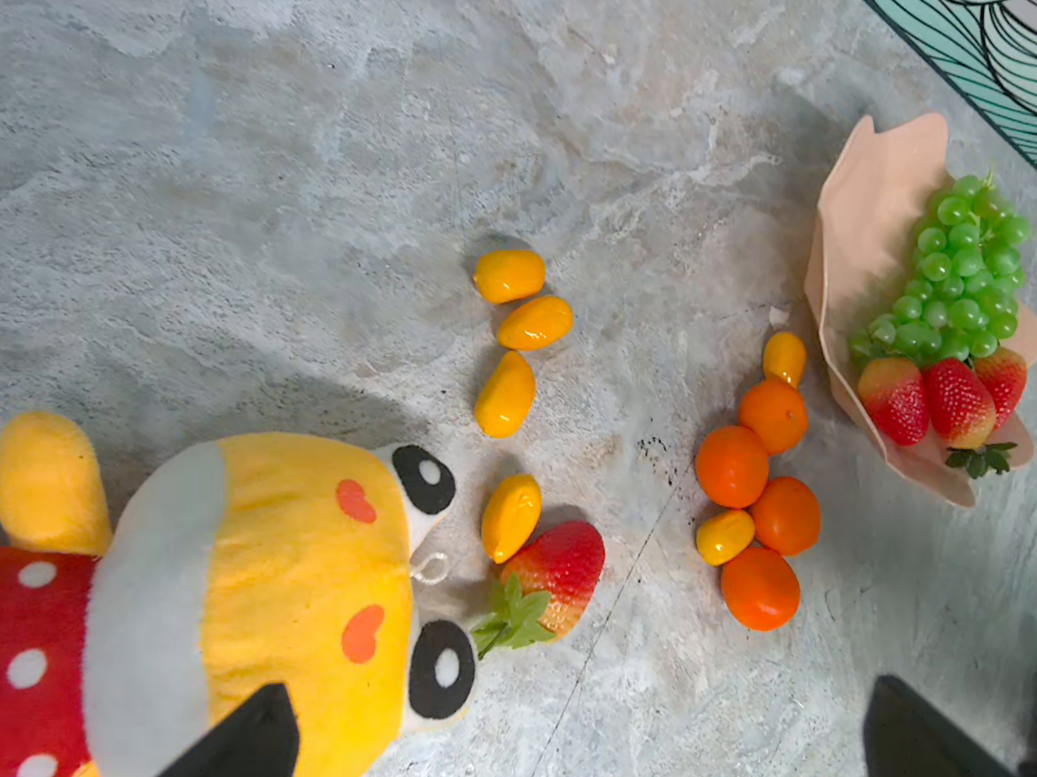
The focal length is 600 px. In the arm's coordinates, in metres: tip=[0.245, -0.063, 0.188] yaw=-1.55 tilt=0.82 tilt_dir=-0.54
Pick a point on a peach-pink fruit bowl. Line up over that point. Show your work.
Peach-pink fruit bowl: pixel (871, 206)
Spot straight below the gripper: (400, 604)
Gap right in the picture ≈ 0.345 m
Gap up in the picture ≈ 0.227 m
Picture right, in the arm's axes = (cos(yaw), sin(yaw)) = (cos(-1.55), sin(-1.55)) = (0.021, -1.000)
Picture up, in the arm's axes = (-sin(yaw), cos(yaw)) = (1.000, 0.021)
Move = gap right · picture right + gap up · picture up = 0.345 · (0.021, -1.000) + 0.227 · (1.000, 0.021) = (0.234, -0.340) m
Target = tip + move = (0.245, -0.063) + (0.234, -0.340) = (0.479, -0.403) m
Length of the move = √(0.234² + (-0.340)²) = 0.413 m
Lined up before moving (within 0.02 m)? 0.413 ≥ 0.02, so no
